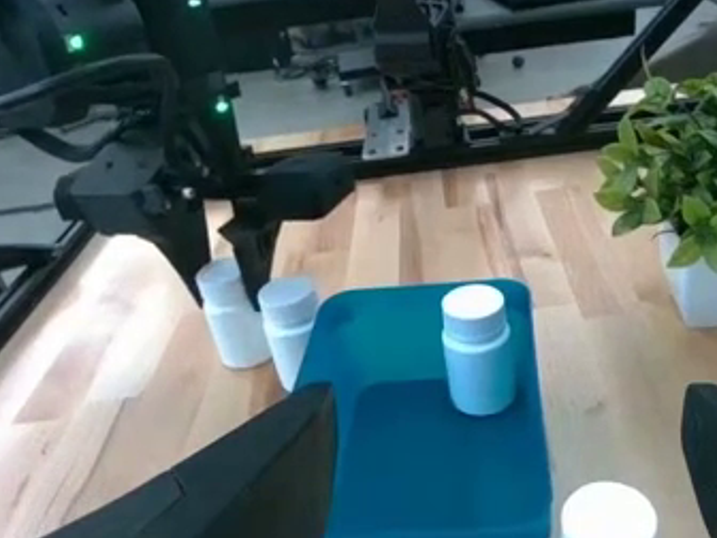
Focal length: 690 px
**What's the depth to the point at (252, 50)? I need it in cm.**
Approximately 111.2cm.

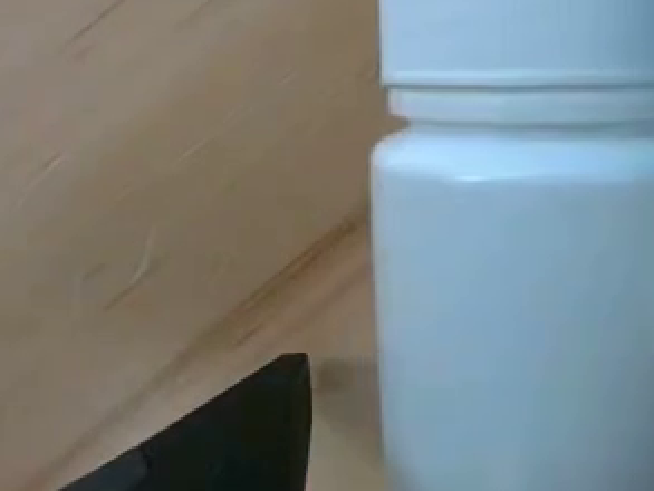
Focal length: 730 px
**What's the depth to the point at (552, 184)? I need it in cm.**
Approximately 6.6cm.

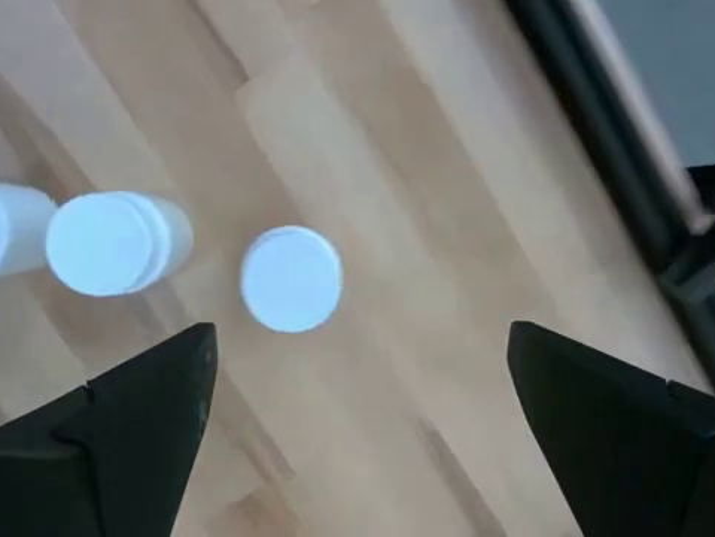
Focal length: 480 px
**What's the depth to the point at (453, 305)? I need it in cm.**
Approximately 26.2cm.

